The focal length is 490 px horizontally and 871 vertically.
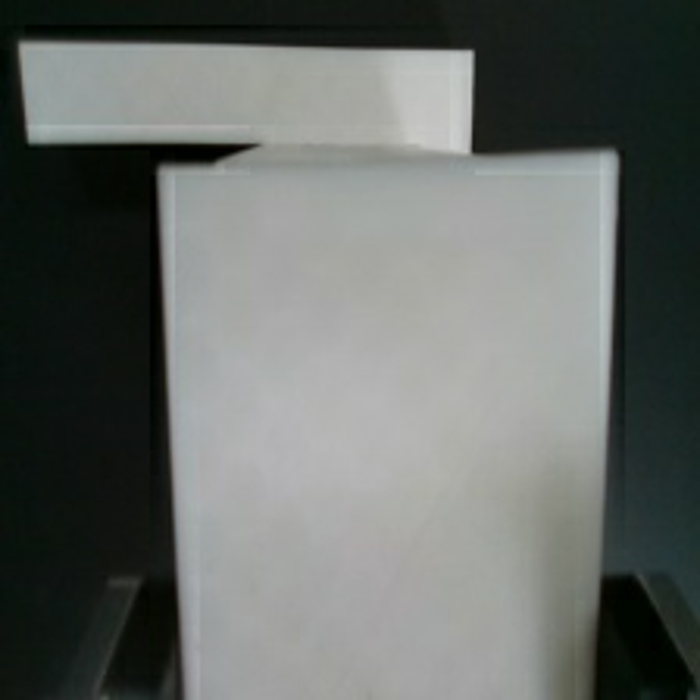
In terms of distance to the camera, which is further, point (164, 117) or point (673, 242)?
point (673, 242)

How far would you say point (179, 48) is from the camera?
0.603 feet

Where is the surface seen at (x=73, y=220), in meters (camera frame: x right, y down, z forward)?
(-0.124, -0.031, 0.219)

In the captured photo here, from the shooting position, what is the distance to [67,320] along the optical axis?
226 mm

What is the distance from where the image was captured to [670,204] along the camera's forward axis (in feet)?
0.793

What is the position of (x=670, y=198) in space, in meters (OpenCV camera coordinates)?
(0.154, -0.040, 0.241)

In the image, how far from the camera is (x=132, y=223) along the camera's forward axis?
221 millimetres

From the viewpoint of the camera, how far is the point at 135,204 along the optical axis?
0.722 feet

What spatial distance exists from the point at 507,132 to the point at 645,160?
0.226 ft

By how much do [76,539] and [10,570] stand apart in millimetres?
34

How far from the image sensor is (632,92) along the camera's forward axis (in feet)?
0.760

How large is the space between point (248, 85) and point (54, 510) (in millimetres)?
154

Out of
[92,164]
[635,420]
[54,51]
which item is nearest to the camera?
[54,51]

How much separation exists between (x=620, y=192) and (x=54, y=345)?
0.882ft

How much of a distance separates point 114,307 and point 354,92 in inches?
4.88

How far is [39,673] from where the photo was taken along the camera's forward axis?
25.2cm

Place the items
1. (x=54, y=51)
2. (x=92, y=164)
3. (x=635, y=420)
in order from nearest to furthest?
(x=54, y=51)
(x=92, y=164)
(x=635, y=420)

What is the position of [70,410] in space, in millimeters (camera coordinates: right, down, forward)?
(-133, 18, 232)

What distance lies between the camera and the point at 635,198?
0.787ft

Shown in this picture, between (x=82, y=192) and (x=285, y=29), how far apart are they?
0.098m

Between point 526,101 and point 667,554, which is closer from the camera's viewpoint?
point 526,101

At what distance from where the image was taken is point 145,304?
0.227 m

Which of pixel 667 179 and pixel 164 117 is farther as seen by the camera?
pixel 667 179
